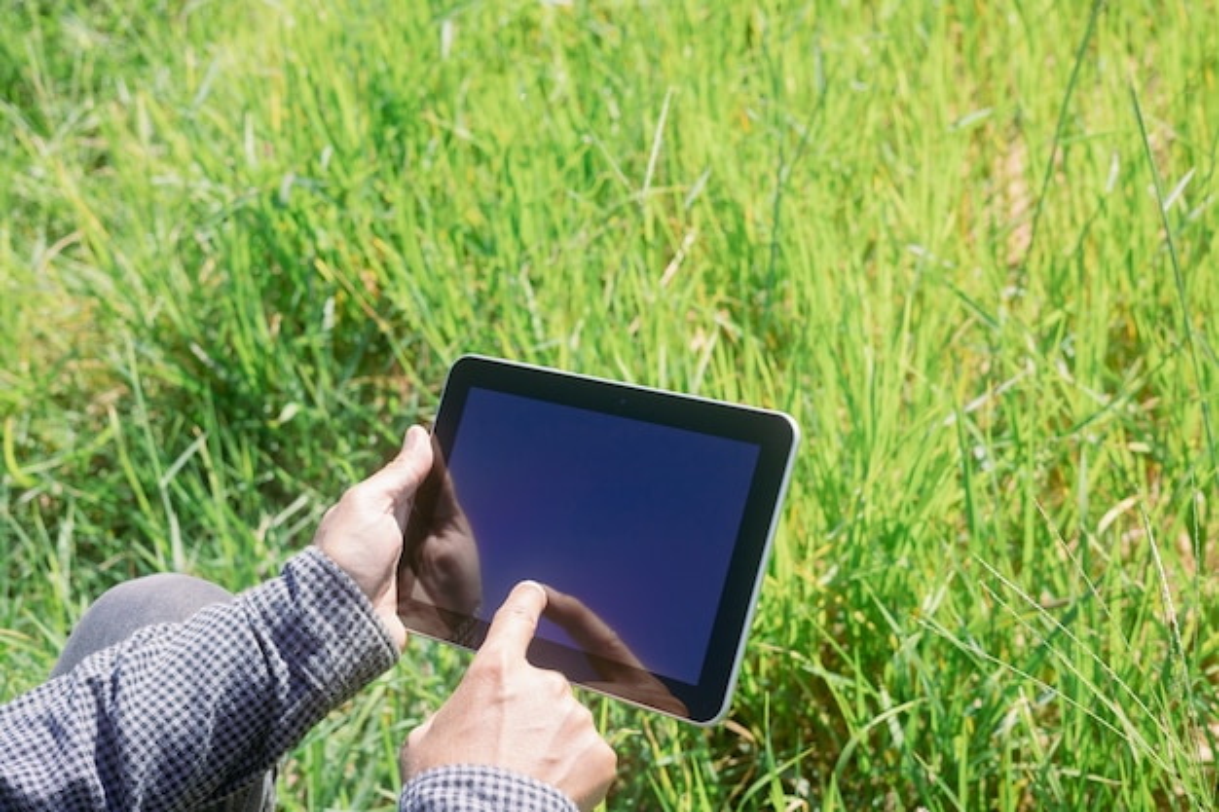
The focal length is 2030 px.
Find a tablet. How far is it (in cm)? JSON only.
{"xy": [598, 528], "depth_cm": 119.3}
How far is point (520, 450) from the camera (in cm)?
122.6
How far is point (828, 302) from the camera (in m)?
1.522
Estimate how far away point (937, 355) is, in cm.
150.6
